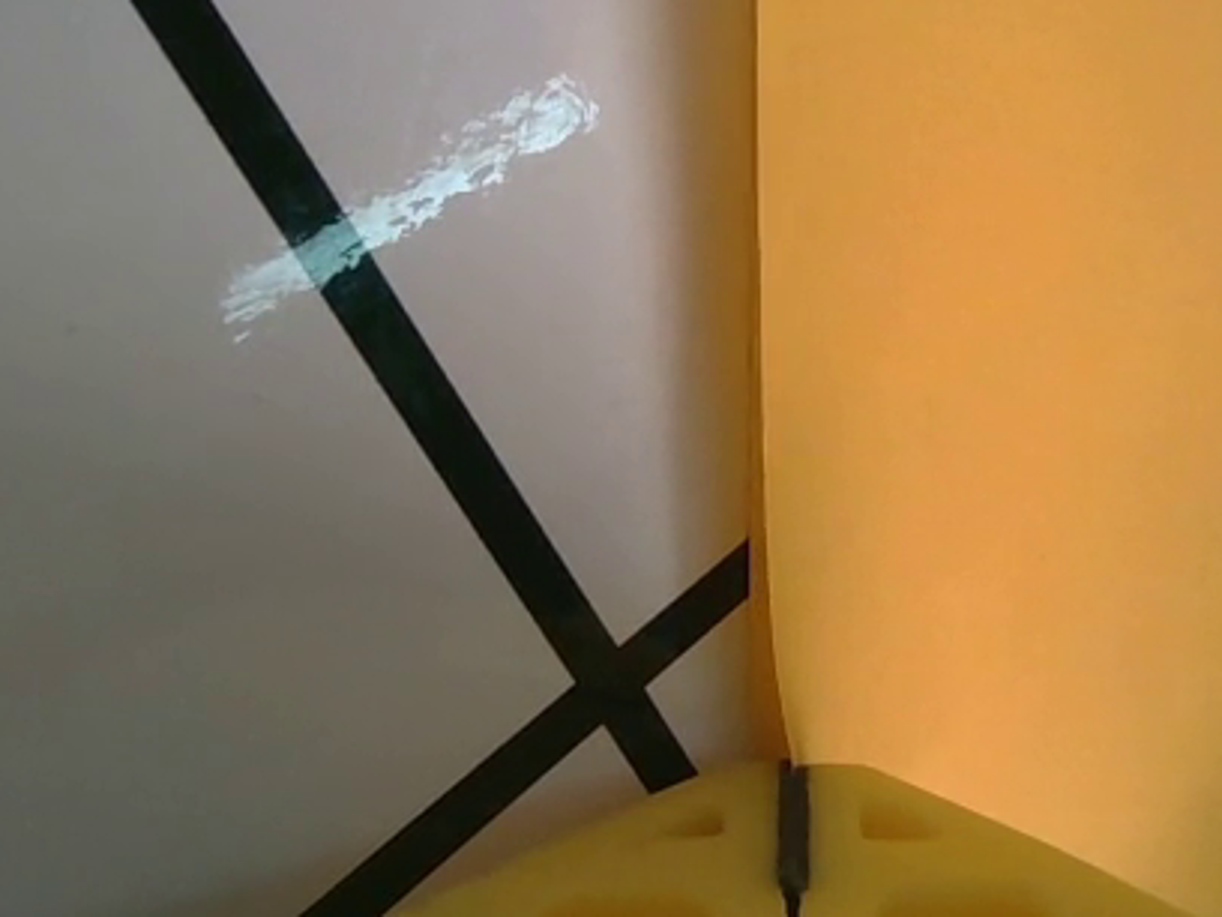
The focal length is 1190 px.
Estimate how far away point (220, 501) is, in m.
0.07
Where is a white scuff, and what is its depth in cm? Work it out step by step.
Location: (537, 121)
Endpoints: (221, 301), (582, 93)
Size in the image = sqrt((582 - 221)**2 + (301 - 93)**2) = 417 px
True size ~ 2.7 cm
Distance from the camera = focal length * true size / size in the image = 1190 * 2.7 / 417 = 7.7 cm
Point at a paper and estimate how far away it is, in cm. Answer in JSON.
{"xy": [1097, 97], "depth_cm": 10.7}
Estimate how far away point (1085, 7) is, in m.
0.10
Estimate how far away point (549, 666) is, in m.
0.08
